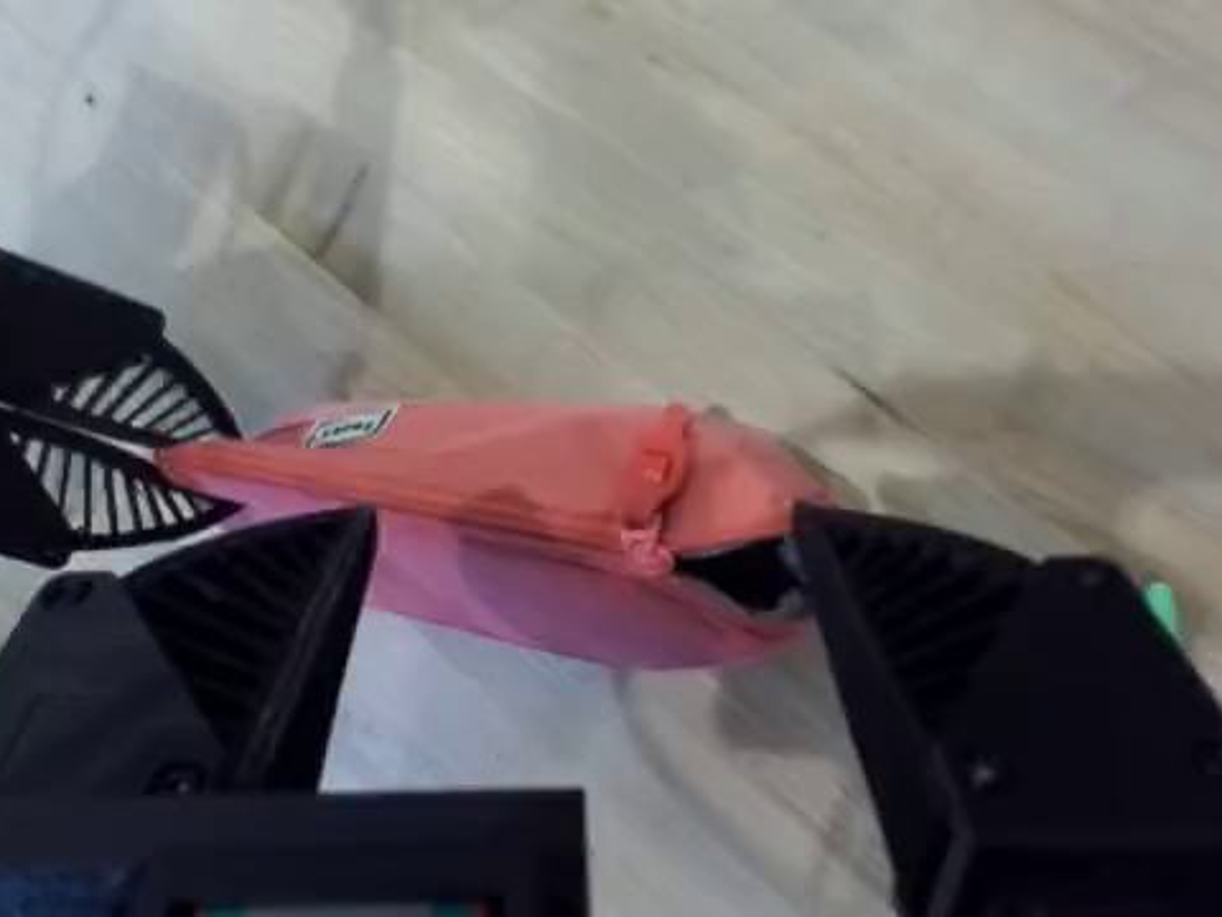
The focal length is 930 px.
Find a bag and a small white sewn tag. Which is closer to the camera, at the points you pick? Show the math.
Bag: pixel (602, 531), depth ≈ 24.2 cm
Small white sewn tag: pixel (352, 429), depth ≈ 33.2 cm
Comparison: 24.2 < 33.2
Closer to the camera: bag
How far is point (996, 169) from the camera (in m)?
0.308
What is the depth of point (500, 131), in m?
0.364
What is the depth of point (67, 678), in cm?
12.3
